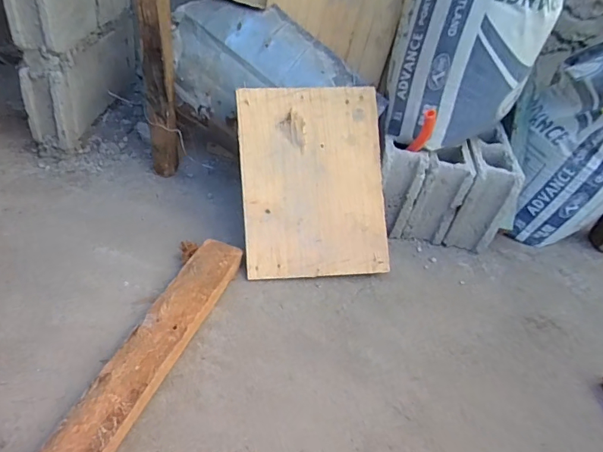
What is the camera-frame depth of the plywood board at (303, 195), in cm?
89.7
